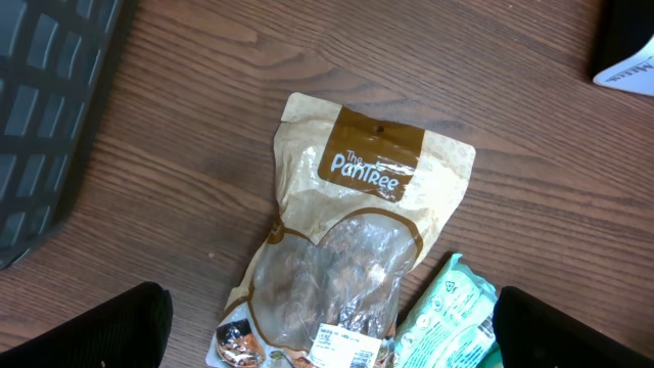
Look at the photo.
Question: From the fingertips, how far forward (along the gripper axis) is the brown Pantree pouch?
Answer: 158mm in the pointing direction.

Question: Is the brown Pantree pouch within 25mm of the gripper's line of approach?
Answer: No.

Question: How far apart are the jaw tips and the teal packet near column 446, row 336?
Answer: Distance is 219mm.

Question: State the lateral offset of the white label near column 343, row 349 with respect to the gripper tips.
Answer: Close to 12mm right.

Question: What forward distance along the tool axis separates the fingertips from the white label near column 343, row 349?
Answer: 98mm along the approach axis.

Question: In the camera's picture, would you move the gripper up or down to point at the white label near column 343, row 349?
Answer: The gripper should go down.

